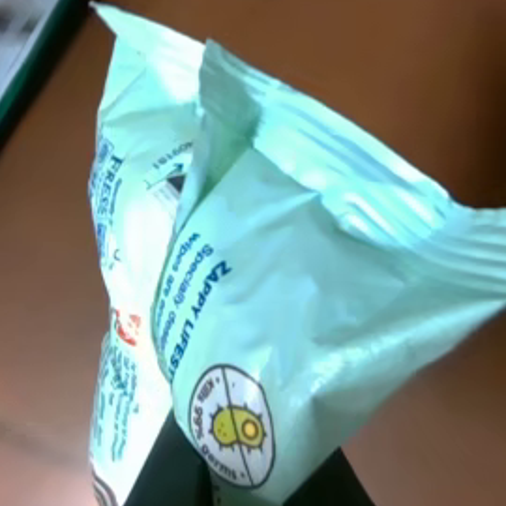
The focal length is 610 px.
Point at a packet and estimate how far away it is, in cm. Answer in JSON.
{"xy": [338, 274], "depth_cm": 7.2}
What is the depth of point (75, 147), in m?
0.320
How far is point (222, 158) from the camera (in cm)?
9.2
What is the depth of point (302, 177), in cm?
8.5
